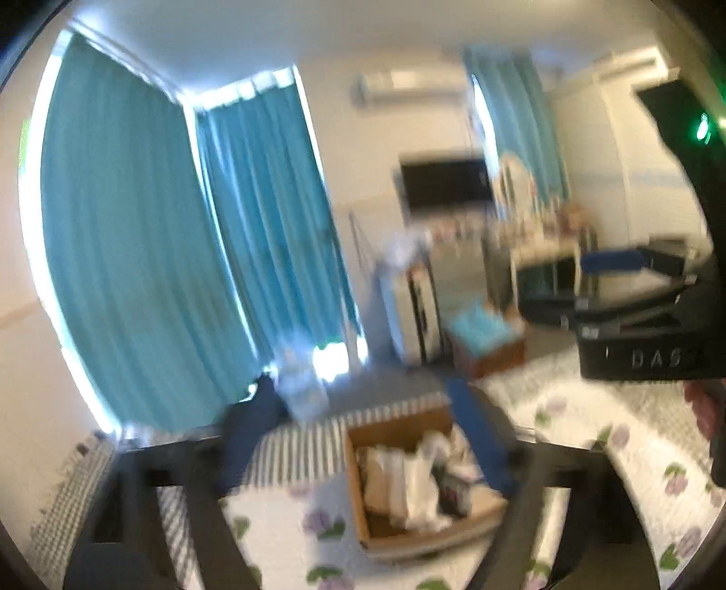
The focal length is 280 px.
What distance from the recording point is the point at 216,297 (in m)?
1.78

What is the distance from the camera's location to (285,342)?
2.12 meters

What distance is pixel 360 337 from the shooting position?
90.15 inches

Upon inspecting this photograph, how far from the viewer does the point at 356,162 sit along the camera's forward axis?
191.7 cm

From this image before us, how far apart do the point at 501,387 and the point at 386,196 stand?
1.78 meters

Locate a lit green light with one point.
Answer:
(702, 129)

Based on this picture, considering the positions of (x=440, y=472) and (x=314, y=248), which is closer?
(x=440, y=472)

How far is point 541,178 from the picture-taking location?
191.4 cm

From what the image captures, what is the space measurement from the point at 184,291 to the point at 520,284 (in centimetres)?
243.6

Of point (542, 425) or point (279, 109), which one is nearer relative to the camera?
point (542, 425)

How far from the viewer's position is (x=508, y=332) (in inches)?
55.01

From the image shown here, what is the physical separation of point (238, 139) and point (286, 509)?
2.38 metres

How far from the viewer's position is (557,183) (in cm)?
193.7

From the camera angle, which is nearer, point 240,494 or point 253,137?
point 240,494

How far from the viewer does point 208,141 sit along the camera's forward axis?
1.77 meters

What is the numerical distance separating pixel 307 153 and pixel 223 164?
694 millimetres

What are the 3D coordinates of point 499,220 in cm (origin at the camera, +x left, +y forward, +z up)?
(-110.8, 197.0, 68.3)

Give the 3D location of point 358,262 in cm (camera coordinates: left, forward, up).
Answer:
(1.8, 212.2, 33.3)
